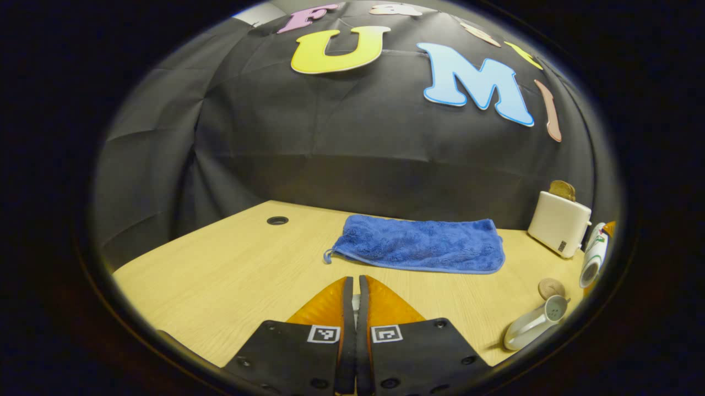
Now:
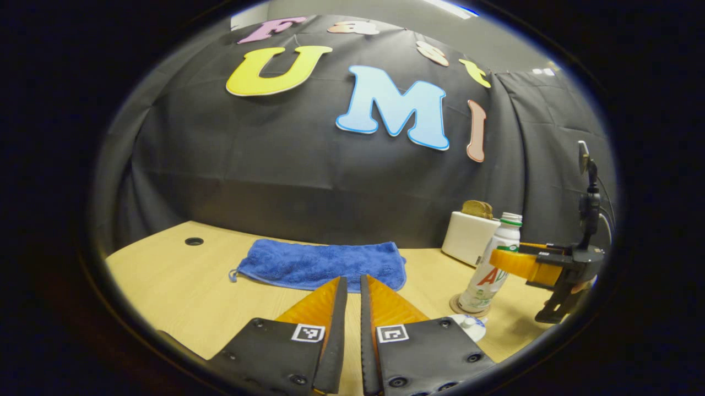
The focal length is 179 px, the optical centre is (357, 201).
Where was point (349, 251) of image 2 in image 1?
[448, 228]
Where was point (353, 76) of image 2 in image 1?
[425, 52]
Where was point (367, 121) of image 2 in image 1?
[454, 94]
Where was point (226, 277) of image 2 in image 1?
[319, 258]
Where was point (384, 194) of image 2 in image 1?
[480, 170]
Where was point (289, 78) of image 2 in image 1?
[360, 54]
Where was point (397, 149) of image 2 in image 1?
[488, 123]
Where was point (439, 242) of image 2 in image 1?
[525, 224]
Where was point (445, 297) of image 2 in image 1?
[535, 281]
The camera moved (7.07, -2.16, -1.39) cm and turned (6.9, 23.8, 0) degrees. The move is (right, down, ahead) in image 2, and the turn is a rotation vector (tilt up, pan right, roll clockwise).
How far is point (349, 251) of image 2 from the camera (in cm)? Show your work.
In image 1: (448, 228)
Lens distortion: too large to triangulate
Depth by eye ≈ 44.8 cm
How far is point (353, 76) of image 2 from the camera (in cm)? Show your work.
In image 1: (425, 52)
Lens distortion: too large to triangulate
Depth by eye ≈ 46.7 cm
